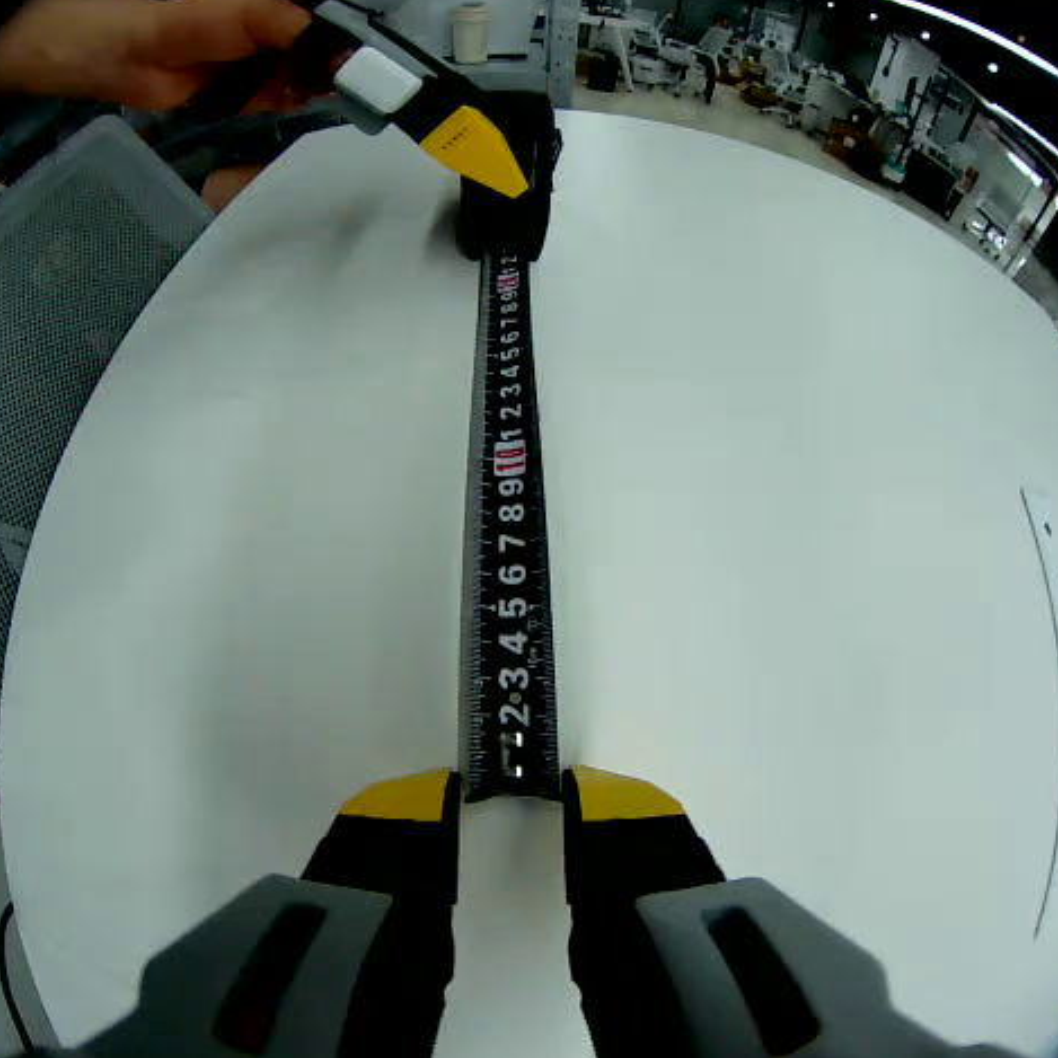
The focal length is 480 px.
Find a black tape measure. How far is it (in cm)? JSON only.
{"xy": [513, 738], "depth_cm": 11.4}
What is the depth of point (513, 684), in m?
0.121
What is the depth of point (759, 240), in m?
0.242
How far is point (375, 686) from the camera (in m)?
0.136
